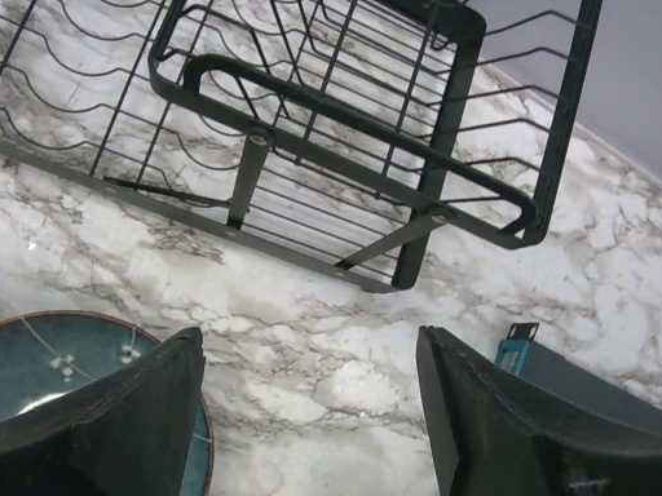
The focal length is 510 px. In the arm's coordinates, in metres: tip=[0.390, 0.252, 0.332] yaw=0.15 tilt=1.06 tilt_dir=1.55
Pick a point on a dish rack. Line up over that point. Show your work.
Dish rack: pixel (126, 80)
Spot straight below the gripper: (226, 351)
Offset right in the picture ~ -0.095 m
Offset up in the picture ~ 0.238 m
Picture right, in the arm's axes = (cos(yaw), sin(yaw)) = (cos(0.15), sin(0.15)) = (0.989, 0.149)
Picture up, in the arm's axes = (-sin(yaw), cos(yaw)) = (-0.149, 0.989)
Move = offset right * picture right + offset up * picture up = -0.095 * (0.989, 0.149) + 0.238 * (-0.149, 0.989) = (-0.129, 0.221) m
Goal = tip + move = (0.390, 0.252) + (-0.129, 0.221) = (0.261, 0.473) m
Distance to move = sqrt((-0.129)**2 + 0.221**2) = 0.256 m
Lined up before the move (within 0.02 m)? 0.256 >= 0.02, so no
